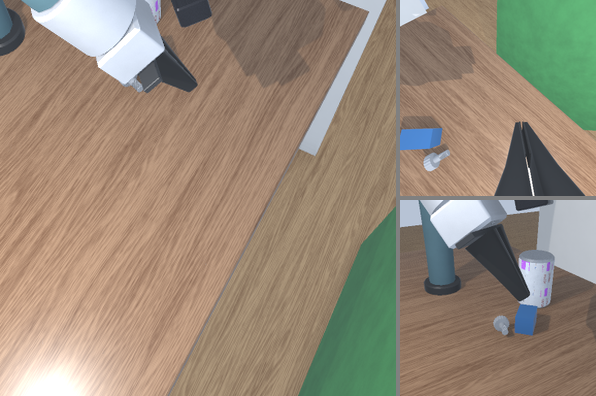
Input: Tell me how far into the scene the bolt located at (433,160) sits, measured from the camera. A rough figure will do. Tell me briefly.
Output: Depth: 20 centimetres.
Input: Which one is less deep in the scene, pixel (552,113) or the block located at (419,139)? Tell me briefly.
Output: The block located at (419,139) is the nearer one.
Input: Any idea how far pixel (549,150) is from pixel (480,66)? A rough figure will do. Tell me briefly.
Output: Around 27 centimetres, point to point.
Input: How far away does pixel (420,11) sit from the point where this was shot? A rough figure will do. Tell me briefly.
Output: Pixel (420,11) sits about 50 centimetres away.
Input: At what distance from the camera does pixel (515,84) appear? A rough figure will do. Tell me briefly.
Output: Pixel (515,84) sits about 26 centimetres away.
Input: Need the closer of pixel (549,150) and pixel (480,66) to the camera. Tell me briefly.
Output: Pixel (549,150) is closer to the camera.
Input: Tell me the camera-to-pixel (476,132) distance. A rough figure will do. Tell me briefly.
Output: It's 23 centimetres away.
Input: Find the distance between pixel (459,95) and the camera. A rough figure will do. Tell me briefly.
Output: 25 centimetres, roughly.
